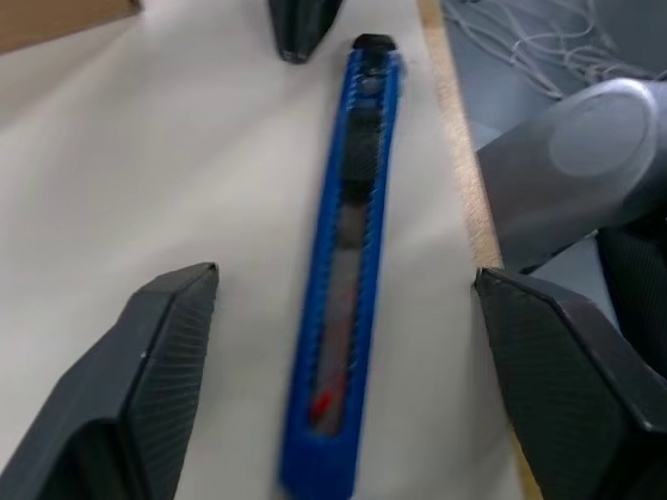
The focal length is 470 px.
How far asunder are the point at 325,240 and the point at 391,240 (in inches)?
0.74

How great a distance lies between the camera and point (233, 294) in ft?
0.352

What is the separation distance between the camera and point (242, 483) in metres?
0.088

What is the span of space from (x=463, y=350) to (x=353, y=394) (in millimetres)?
27

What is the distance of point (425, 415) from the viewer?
9.5cm

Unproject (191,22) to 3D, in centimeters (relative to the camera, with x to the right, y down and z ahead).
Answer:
(-4.6, -7.4, 15.0)

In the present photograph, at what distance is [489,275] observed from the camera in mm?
101

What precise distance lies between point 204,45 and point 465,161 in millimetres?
88

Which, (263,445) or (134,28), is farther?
(134,28)

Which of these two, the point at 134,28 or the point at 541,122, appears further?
the point at 541,122

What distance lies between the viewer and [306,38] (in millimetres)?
129

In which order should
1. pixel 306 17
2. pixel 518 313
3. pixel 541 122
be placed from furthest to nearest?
pixel 541 122 > pixel 306 17 > pixel 518 313

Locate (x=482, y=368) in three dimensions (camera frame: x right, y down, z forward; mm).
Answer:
(31, 25, 99)

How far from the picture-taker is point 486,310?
0.337ft

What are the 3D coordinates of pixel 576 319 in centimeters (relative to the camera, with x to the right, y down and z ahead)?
(3.7, 1.0, 7.1)

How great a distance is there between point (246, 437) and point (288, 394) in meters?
0.012

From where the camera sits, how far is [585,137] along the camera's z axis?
0.894 feet

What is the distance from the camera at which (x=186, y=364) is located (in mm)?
77

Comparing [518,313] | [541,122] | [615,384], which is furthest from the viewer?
[541,122]

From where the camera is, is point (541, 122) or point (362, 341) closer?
point (362, 341)

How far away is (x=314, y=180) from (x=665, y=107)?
0.228 m

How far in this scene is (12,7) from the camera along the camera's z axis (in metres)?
0.135

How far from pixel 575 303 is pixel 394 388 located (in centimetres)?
4.0
